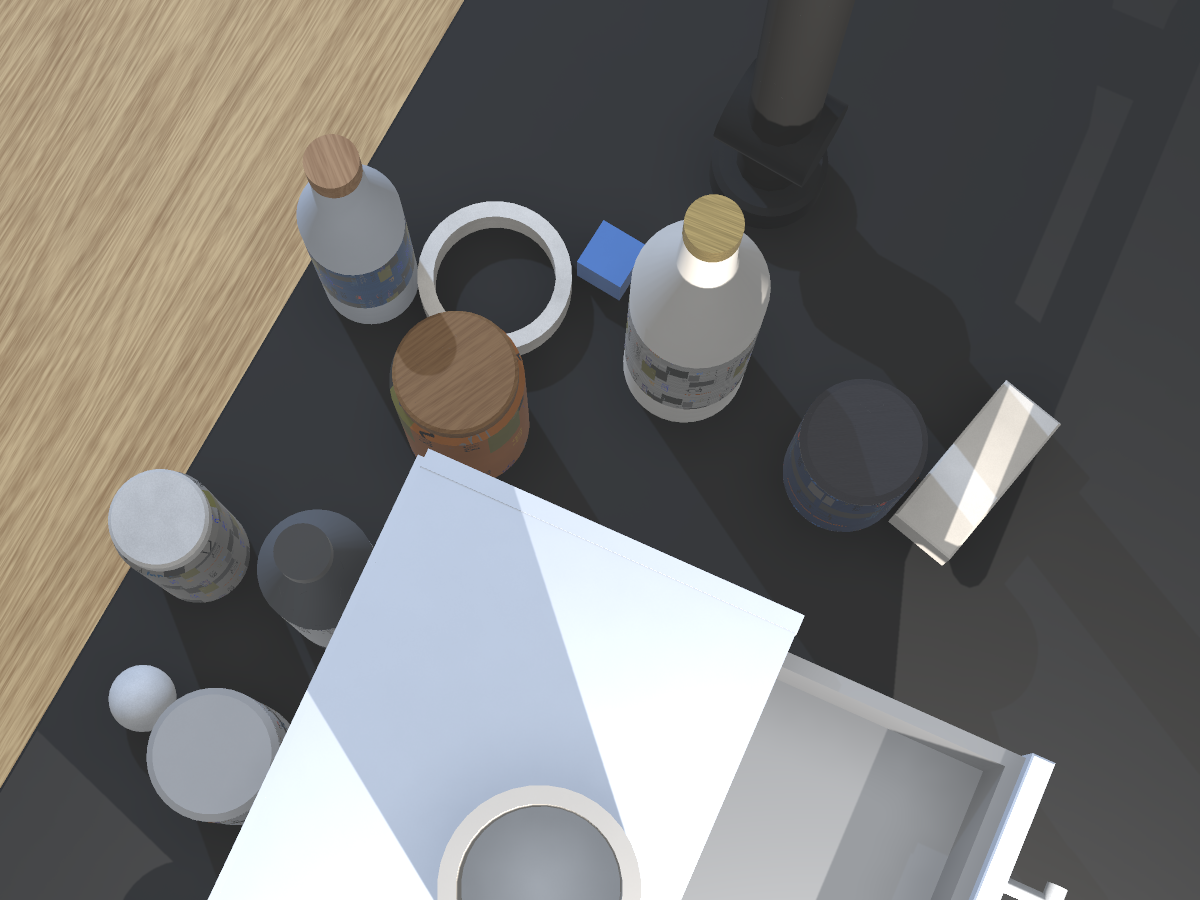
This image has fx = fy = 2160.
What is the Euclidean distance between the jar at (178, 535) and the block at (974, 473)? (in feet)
1.6

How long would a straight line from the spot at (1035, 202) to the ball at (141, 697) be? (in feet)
2.1

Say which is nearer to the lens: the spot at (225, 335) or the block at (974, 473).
block at (974, 473)

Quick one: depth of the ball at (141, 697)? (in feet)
4.2

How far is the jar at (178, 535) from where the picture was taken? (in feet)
3.9

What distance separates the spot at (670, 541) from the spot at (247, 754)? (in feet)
1.0

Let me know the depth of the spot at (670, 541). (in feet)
4.4

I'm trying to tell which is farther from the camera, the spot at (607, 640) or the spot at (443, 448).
spot at (443, 448)

